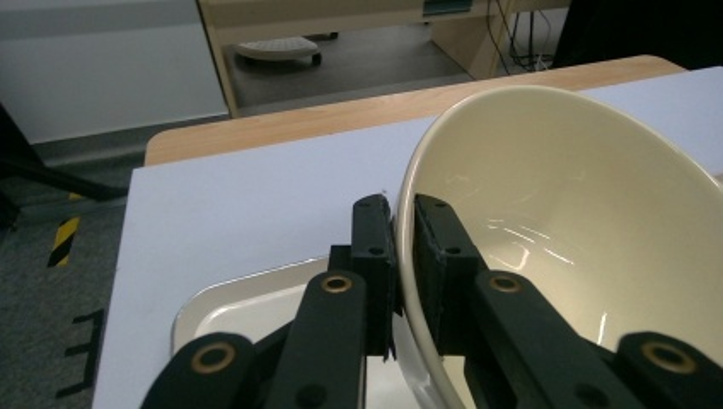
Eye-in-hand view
The Euclidean distance from the spot at pixel (580,28) to the plate at (248,299) measures 153 centimetres.
The Euclidean distance from the bowl at (580,222) to the spot at pixel (53,46) measures 147 centimetres.
The Euclidean distance from the spot at pixel (382,273) to the spot at pixel (120,87) measures 148 centimetres.
